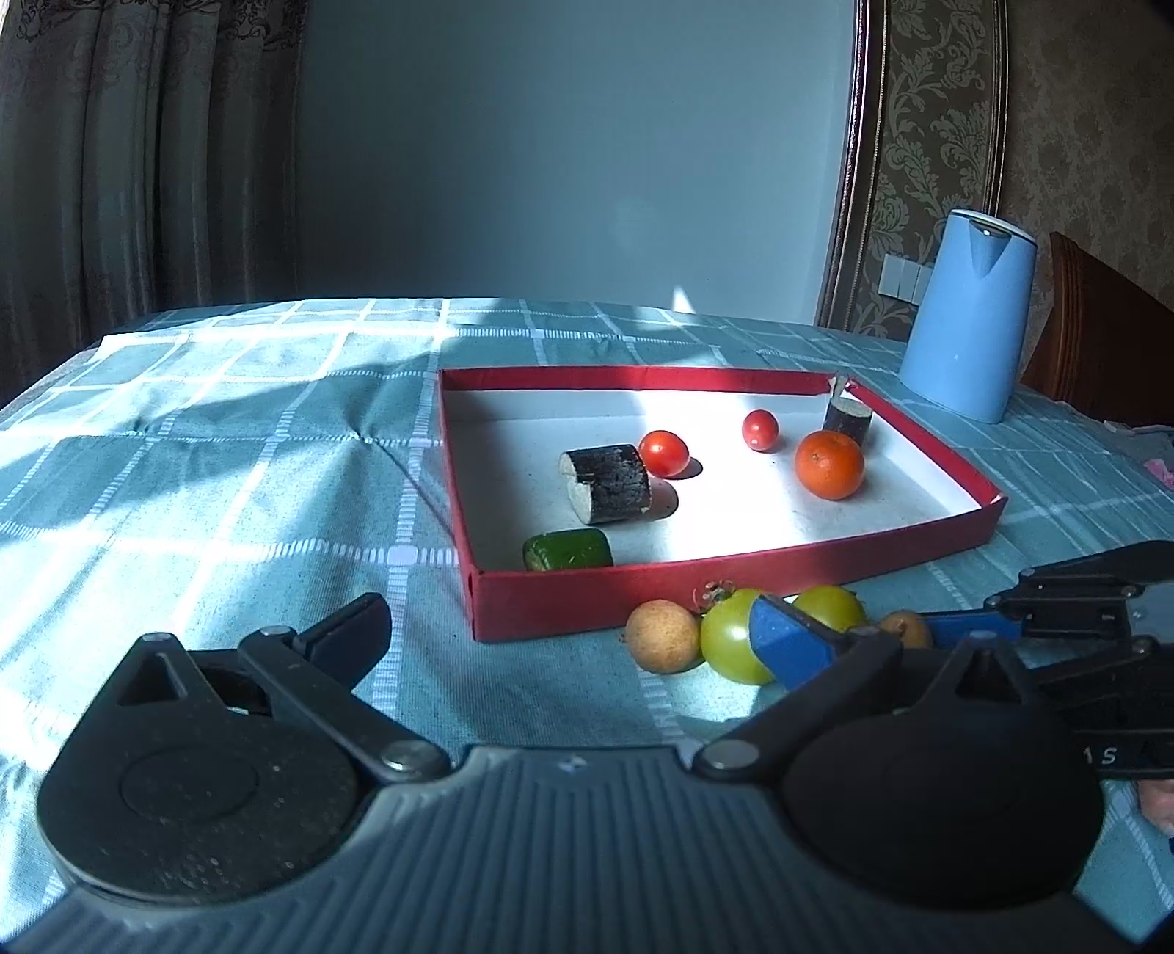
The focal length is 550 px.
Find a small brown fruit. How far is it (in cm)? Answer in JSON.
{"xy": [662, 634], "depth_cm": 17.4}
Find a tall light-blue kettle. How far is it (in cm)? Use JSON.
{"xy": [963, 349], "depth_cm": 48.1}
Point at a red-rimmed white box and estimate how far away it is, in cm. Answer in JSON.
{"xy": [743, 525], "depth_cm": 26.8}
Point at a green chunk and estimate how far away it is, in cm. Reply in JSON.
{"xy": [585, 548], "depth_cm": 19.3}
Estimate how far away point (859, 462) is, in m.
0.29
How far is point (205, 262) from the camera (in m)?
0.79
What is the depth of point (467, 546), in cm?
18.0
